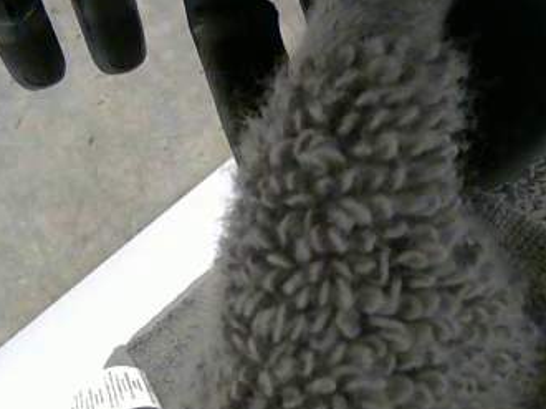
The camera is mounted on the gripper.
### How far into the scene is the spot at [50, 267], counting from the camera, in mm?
648

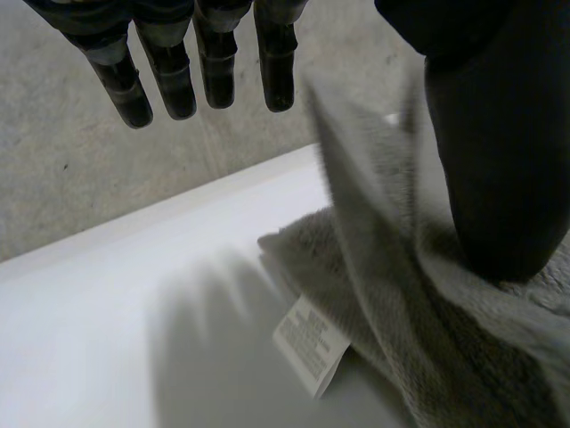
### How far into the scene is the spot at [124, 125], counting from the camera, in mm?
541

